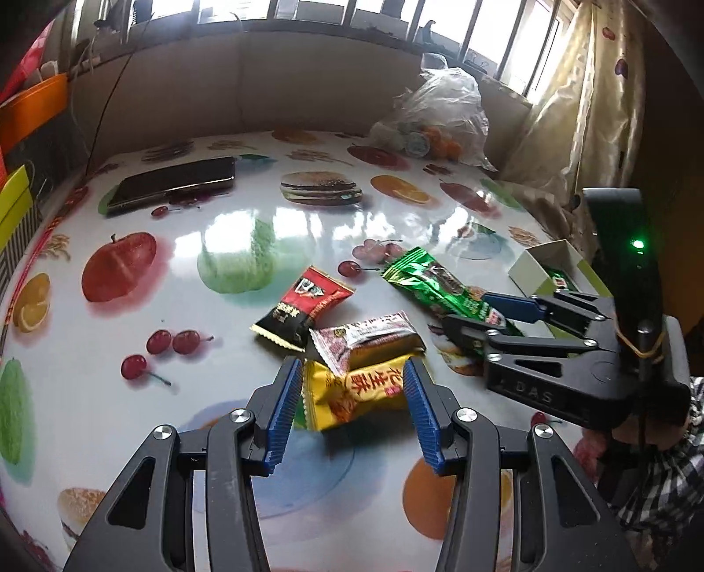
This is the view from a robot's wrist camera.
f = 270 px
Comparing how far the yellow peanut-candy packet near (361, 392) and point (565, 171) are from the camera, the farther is point (565, 171).
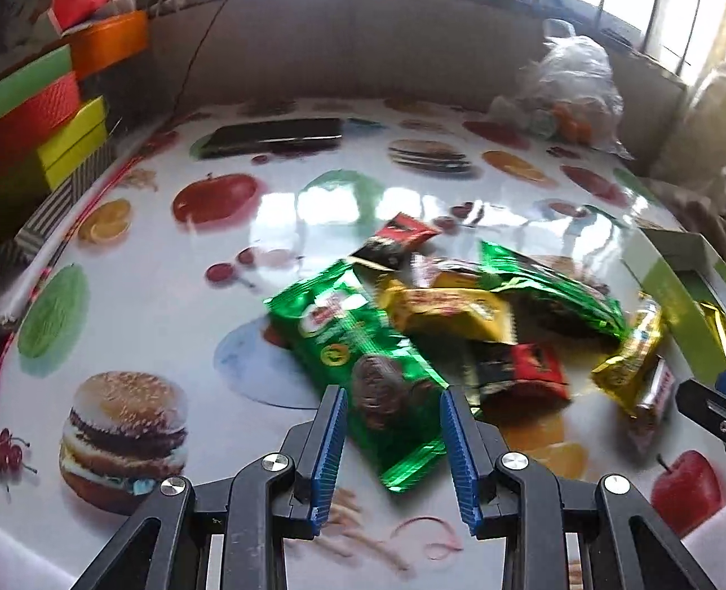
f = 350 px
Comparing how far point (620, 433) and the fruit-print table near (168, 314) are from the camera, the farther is the fruit-print table near (168, 314).
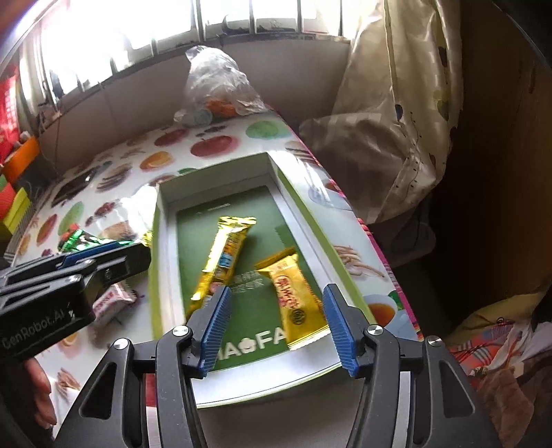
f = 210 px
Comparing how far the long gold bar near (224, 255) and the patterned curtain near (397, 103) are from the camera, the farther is the patterned curtain.
